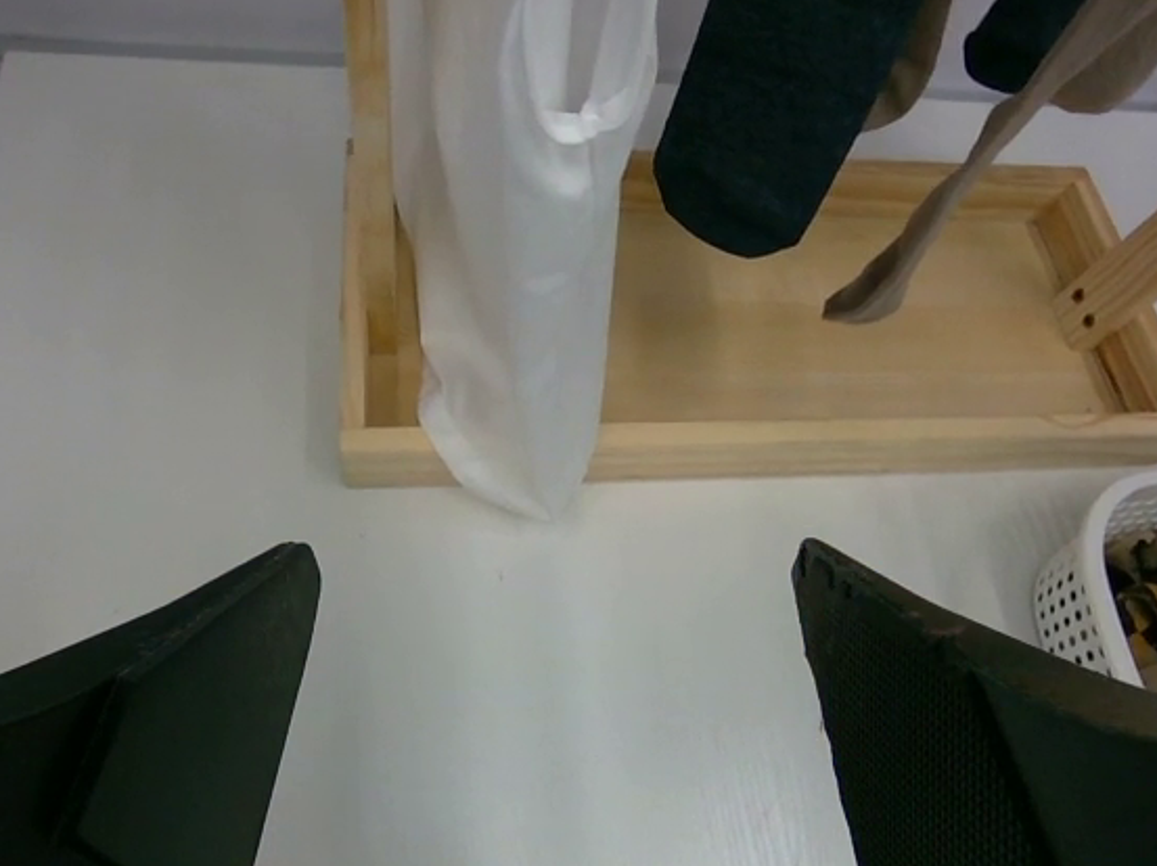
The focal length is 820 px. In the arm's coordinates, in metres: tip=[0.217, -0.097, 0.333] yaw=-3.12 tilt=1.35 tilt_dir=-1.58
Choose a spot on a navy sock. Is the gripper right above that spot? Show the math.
Navy sock: at (783, 101)
Spot straight below the gripper: (471, 770)
Error right in the image ≈ 0.101 m
Error up in the image ≈ 0.219 m
Image right, in the arm's axes = (cos(yaw), sin(yaw)) = (cos(-3.12), sin(-3.12)) = (-1.000, -0.022)
Image up, in the arm's axes = (-sin(yaw), cos(yaw)) = (0.022, -1.000)
Move = error right * image right + error up * image up = 0.101 * (-1.000, -0.022) + 0.219 * (0.022, -1.000) = (-0.096, -0.221) m
New position = tip + move = (0.217, -0.097) + (-0.096, -0.221) = (0.121, -0.318) m
Length of the move = sqrt((-0.096)^2 + (-0.221)^2) = 0.241 m
Lined up (within 0.02 m)? 0.241 >= 0.02, so no
